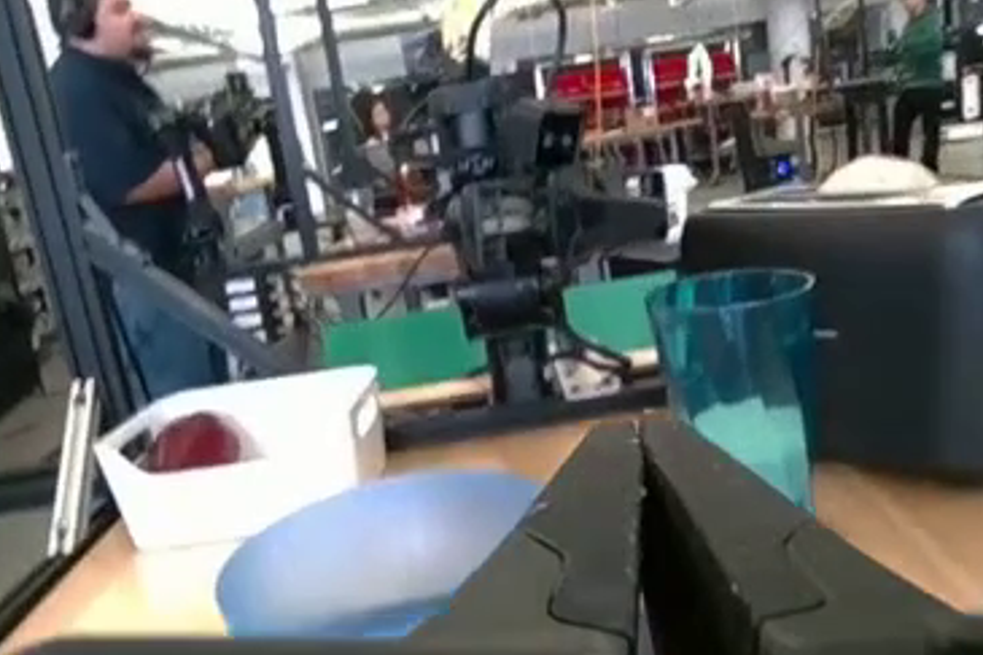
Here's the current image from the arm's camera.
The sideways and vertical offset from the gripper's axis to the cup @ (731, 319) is 3 inches to the right and 4 inches down.
